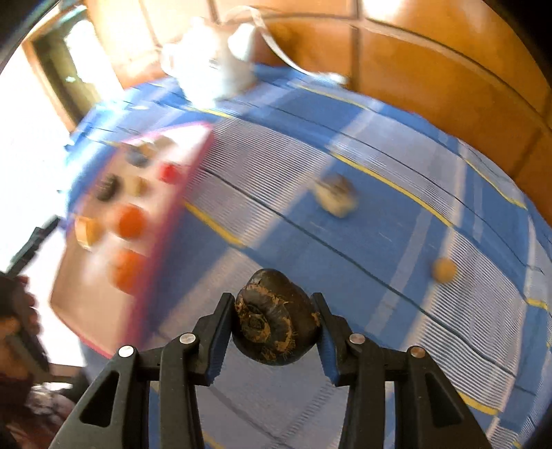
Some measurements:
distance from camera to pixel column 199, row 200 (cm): 22.3
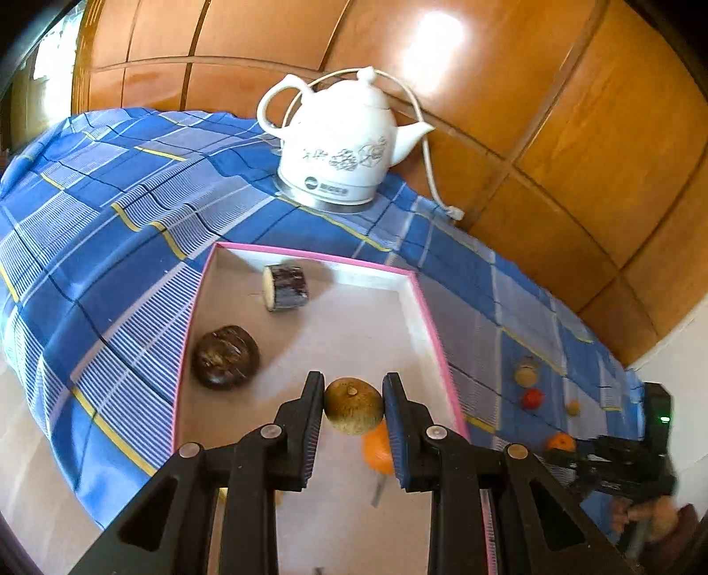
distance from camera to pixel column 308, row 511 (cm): 13.0
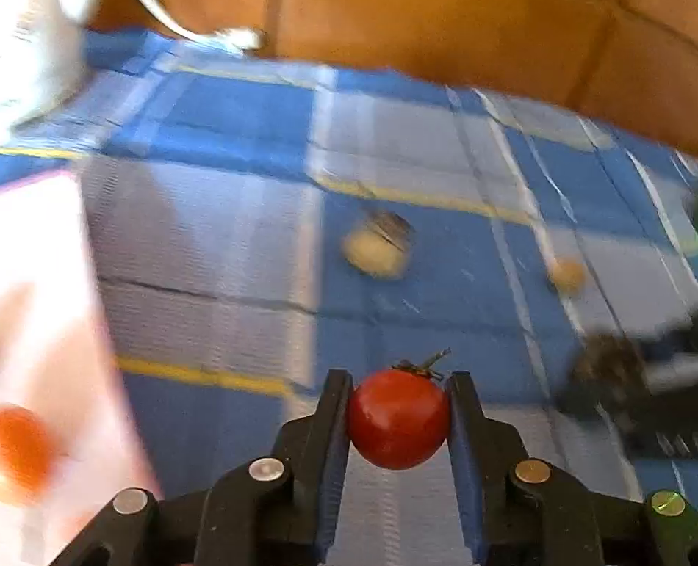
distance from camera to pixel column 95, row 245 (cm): 23.5
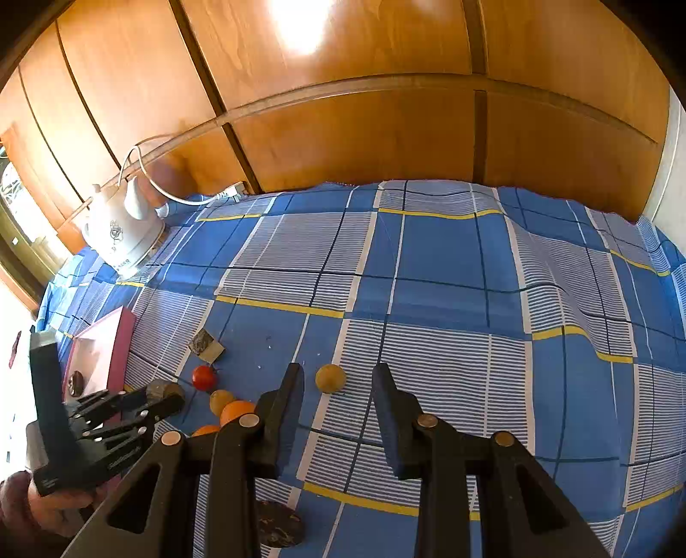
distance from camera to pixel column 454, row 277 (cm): 24.2
